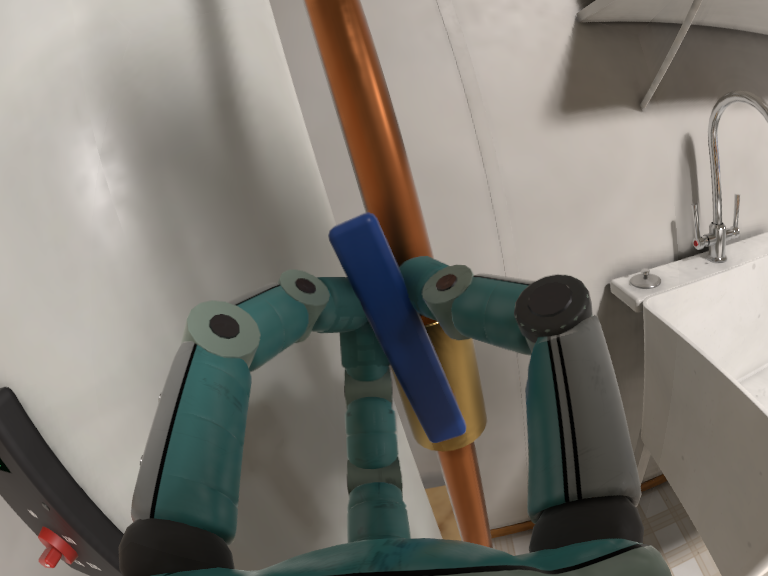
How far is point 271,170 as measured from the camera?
0.263 m

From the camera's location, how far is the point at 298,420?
0.271m

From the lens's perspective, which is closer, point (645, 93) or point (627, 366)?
point (645, 93)

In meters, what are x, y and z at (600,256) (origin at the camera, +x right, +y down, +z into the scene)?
(0.445, -0.065, 0.682)

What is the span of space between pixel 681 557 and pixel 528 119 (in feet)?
4.233

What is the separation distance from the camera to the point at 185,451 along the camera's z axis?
5.1 cm

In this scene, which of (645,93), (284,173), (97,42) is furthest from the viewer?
(645,93)

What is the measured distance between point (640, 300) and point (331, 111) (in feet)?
2.166

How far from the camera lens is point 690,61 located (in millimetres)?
508

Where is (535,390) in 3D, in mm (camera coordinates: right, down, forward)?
(29, 19, 65)

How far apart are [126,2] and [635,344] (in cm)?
102.5

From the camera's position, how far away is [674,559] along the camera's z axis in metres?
0.672

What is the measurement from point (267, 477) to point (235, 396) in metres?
0.227

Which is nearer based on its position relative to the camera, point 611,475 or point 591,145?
point 611,475

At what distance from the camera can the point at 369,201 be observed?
5.48 inches

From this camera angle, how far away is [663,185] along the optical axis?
0.617 m

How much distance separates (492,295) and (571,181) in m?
0.667

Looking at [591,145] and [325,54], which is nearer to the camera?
[325,54]

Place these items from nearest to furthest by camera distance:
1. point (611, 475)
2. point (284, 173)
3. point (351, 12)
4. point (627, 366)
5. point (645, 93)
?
point (611, 475) < point (351, 12) < point (284, 173) < point (645, 93) < point (627, 366)

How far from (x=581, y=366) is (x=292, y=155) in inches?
11.26

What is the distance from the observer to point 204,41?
0.661 ft

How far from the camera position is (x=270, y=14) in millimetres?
297

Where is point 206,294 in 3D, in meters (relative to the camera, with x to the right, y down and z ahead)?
(-0.110, 0.004, 0.216)
